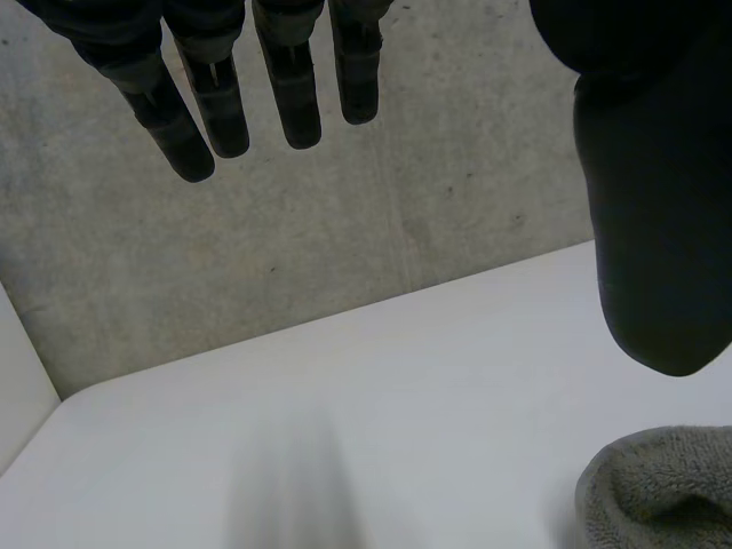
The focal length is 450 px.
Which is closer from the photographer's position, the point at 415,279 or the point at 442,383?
the point at 442,383

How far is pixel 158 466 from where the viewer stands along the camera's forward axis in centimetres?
46.2

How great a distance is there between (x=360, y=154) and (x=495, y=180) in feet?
0.758

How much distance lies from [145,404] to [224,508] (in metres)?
0.259

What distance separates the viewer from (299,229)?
688 millimetres

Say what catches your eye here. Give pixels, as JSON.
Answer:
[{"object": "towel", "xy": [663, 486]}]

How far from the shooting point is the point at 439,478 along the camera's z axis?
0.371 meters

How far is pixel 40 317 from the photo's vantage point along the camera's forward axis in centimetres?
63.7

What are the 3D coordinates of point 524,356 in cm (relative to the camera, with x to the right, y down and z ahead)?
(17.7, 8.8, 50.3)

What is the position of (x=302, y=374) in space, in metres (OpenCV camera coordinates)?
(-0.083, 0.123, 0.575)

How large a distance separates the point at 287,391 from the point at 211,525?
19.0 centimetres

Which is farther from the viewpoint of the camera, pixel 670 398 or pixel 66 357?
pixel 66 357

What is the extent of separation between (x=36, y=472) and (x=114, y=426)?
8.7 centimetres

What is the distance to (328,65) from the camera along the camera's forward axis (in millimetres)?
635

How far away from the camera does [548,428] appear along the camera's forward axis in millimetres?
398

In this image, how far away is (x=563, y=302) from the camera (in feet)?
1.989

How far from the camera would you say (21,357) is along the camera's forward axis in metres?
0.603

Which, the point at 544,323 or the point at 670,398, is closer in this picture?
the point at 670,398
